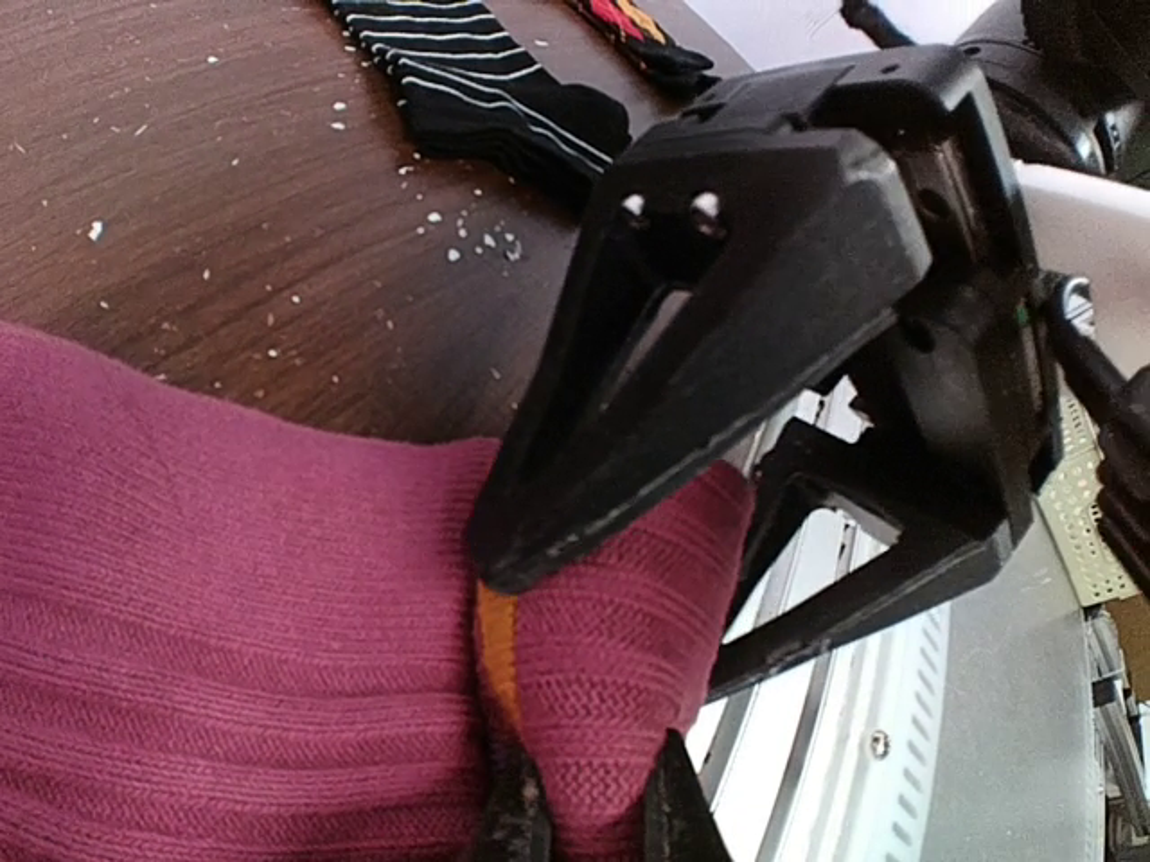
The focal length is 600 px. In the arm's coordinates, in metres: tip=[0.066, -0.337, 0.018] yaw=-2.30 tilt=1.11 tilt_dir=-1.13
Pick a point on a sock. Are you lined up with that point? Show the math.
Sock: at (477, 97)
Spot straight below the gripper: (596, 757)
Gap right in the image ~ -0.041 m
Gap up in the image ~ 0.183 m
Image right, in the arm's axes = (cos(yaw), sin(yaw)) = (cos(-2.30), sin(-2.30)) = (-0.666, -0.746)
Image up, in the arm's axes = (-sin(yaw), cos(yaw)) = (0.746, -0.666)
Move = gap right * image right + gap up * image up = -0.041 * (-0.666, -0.746) + 0.183 * (0.746, -0.666) = (0.164, -0.091) m
Target = tip + move = (0.066, -0.337) + (0.164, -0.091) = (0.230, -0.428) m
Distance to move = sqrt(0.164**2 + (-0.091)**2) = 0.188 m
Lined up (within 0.02 m)? 0.188 >= 0.02, so no
